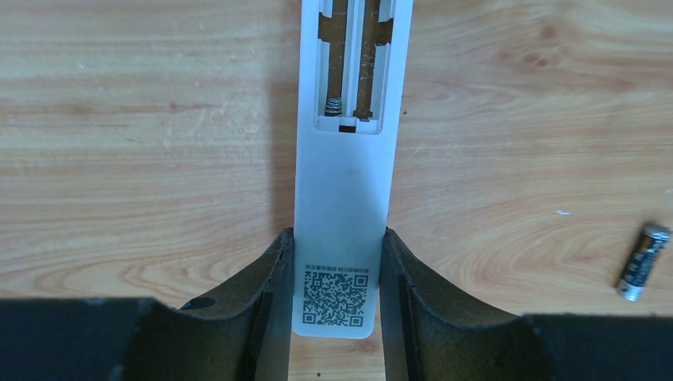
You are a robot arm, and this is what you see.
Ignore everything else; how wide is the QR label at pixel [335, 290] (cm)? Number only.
2.4
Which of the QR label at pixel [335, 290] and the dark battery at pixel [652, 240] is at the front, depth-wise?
QR label
